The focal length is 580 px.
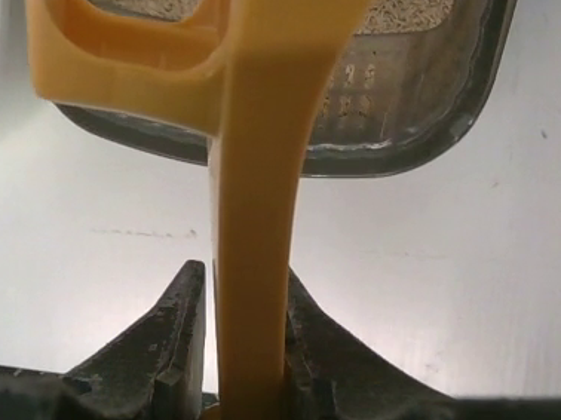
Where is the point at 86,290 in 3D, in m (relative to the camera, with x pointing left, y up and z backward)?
(0.141, -0.058, -0.414)

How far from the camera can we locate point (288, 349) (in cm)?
9.8

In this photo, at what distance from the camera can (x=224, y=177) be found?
7.3 centimetres

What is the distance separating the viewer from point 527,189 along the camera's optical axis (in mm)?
355

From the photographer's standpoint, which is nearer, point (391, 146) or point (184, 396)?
point (184, 396)

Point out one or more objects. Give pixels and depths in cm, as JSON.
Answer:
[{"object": "orange scoop", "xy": [270, 73], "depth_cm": 6.6}]

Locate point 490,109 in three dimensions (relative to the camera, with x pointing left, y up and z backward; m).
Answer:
(-0.126, 0.061, -0.354)

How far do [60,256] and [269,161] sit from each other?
14.98 inches

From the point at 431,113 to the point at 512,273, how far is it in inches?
5.20

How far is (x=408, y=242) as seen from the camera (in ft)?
1.217

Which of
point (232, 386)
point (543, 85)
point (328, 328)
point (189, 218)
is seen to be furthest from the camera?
point (189, 218)

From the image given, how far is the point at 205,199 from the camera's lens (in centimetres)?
39.0

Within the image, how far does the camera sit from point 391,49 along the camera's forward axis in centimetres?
29.4

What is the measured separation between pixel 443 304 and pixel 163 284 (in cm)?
18.7

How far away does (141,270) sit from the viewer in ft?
1.327

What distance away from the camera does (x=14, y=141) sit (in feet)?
1.344

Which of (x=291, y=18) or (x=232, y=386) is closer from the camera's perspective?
(x=291, y=18)

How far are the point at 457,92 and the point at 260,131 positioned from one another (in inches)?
9.31
